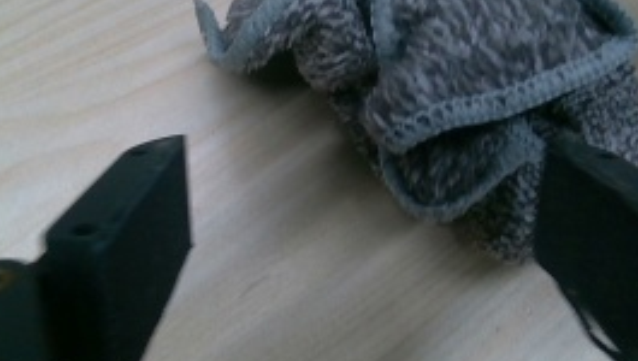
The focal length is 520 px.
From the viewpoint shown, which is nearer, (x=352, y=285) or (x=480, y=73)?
(x=480, y=73)

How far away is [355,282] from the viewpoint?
140mm

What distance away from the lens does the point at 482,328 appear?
0.447 feet

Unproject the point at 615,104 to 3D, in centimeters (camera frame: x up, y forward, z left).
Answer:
(1.7, 11.7, -6.7)

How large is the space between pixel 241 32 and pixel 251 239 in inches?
2.18

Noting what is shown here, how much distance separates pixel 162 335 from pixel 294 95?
0.080m

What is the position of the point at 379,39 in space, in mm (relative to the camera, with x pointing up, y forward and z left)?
(33, 120, -14)

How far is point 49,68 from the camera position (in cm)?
16.6

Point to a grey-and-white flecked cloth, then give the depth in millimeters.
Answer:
[463,58], 113 millimeters

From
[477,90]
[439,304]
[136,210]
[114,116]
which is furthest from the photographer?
[114,116]

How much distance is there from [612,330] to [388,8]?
79 mm

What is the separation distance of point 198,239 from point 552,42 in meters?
0.101

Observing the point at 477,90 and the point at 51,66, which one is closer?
the point at 477,90

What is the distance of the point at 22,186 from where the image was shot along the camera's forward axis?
0.148 m

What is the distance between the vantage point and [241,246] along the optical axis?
14.3 centimetres

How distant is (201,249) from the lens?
143 mm

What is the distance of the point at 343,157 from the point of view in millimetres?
157

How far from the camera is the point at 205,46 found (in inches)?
6.80
